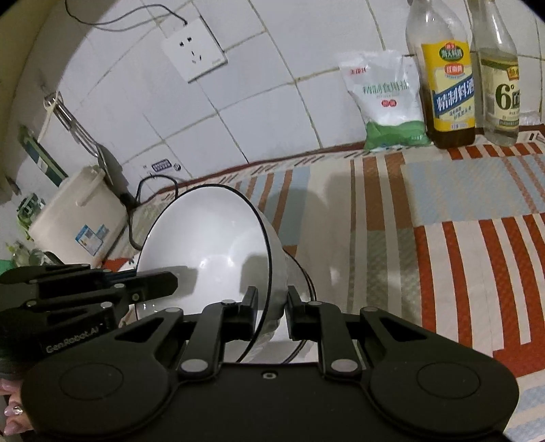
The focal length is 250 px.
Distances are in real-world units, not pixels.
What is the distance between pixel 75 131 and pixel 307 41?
0.60 m

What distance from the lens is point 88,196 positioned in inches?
19.70

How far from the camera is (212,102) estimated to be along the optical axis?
400 millimetres

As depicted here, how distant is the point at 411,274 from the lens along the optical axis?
220 mm

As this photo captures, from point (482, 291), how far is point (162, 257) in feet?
0.91

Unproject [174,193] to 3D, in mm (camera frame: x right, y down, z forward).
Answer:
(-222, -100, 567)

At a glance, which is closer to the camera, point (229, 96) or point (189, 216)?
point (189, 216)

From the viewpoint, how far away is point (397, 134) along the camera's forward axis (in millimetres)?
310

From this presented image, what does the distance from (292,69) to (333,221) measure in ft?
0.79

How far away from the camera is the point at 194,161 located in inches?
20.59

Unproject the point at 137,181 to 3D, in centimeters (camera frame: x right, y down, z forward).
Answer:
(-35.6, -14.8, 61.6)

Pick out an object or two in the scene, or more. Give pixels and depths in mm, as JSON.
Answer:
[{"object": "cream rice cooker", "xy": [75, 224], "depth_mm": 467}]

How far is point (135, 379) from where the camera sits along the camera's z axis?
0.05 m

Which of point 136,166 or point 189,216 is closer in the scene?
point 189,216

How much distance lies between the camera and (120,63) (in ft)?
1.11

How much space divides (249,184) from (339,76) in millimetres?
242

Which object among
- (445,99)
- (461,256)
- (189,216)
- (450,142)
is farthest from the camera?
(450,142)

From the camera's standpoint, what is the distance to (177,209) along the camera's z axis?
0.16 metres
